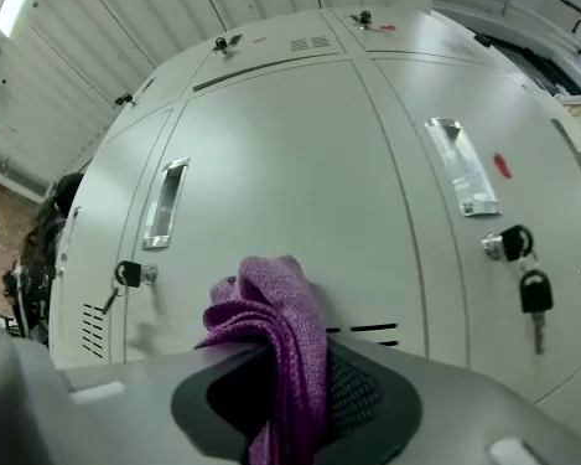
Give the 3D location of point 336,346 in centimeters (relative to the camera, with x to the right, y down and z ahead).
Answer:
(2.2, 5.5, 7.9)

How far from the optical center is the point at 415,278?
4.14 inches

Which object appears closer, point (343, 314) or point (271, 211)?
point (343, 314)

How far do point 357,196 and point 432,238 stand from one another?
2.48 inches

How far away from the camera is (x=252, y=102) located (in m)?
0.208

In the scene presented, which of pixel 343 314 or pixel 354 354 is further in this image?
pixel 343 314

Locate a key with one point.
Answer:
[535, 294]

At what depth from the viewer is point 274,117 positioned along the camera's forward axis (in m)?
0.187

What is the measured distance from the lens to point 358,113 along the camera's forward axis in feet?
0.535

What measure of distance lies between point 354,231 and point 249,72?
30.1 cm

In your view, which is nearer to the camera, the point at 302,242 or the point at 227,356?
the point at 227,356

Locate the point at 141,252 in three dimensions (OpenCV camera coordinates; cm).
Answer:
(-15.5, 1.9, 16.8)

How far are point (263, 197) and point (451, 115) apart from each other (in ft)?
0.700

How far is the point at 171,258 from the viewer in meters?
0.155

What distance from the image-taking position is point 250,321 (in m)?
0.086

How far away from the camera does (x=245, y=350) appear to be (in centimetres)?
7.7

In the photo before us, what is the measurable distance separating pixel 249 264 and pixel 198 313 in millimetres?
74

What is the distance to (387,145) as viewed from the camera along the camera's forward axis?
0.471ft
